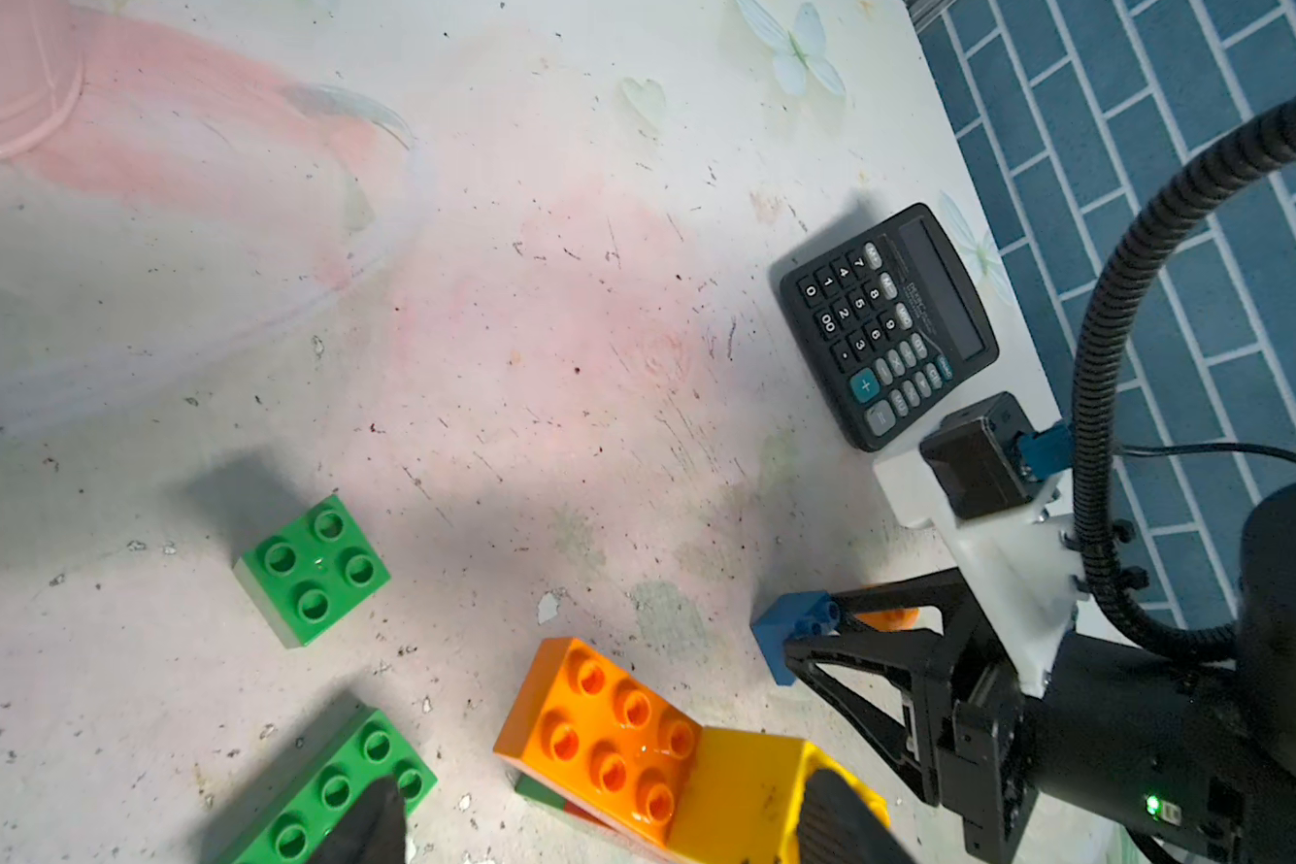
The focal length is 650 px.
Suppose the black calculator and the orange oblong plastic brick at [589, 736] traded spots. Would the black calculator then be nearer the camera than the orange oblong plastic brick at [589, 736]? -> yes
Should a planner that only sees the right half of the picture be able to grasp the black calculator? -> yes
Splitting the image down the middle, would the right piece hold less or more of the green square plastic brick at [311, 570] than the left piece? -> less
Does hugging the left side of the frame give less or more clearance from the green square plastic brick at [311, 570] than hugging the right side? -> less
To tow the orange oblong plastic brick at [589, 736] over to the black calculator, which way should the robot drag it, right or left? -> right
